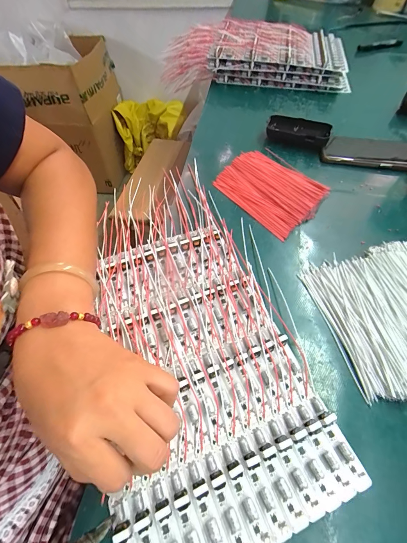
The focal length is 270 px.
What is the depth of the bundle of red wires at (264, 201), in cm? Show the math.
Edge pixels: (234, 157), (310, 219)
Actual size ~ 14.7 cm
Size in the image = sqrt((310 - 234)**2 + (219 - 157)**2) = 98 px
Depth = focal length * actual size / size in the image = 270 * 14.7 / 98 = 40.5 cm
